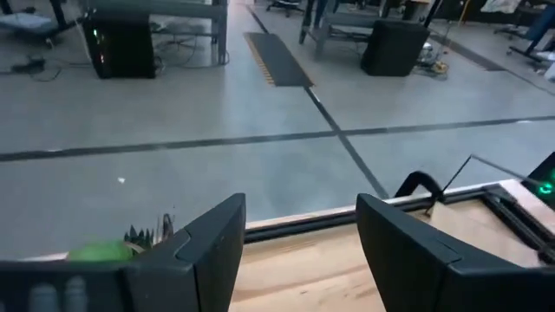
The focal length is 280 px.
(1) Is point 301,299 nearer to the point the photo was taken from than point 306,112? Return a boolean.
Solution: true
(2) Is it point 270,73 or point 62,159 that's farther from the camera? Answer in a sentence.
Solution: I'd go with point 270,73.
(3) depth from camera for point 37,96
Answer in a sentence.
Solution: That's 6.9 feet.
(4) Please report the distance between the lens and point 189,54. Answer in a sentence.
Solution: I'd estimate 9.9 feet.
